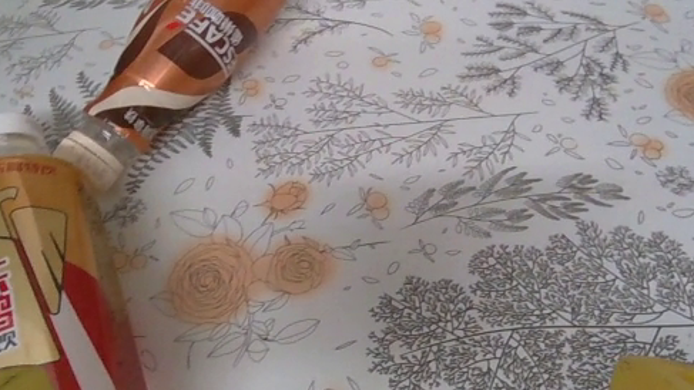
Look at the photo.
Which vertical direction in the image leads the gripper away from the brown labelled bottle at (194, 34)?
down
How should the brown labelled bottle at (194, 34) be displaced, using the camera's left/right, up/down and forward/back directions, so that it sits where the yellow-and-red labelled bottle at (23, 320) is? Give it in cm. No need to be exact. Positive means right and up and forward.
(-4, -12, -10)
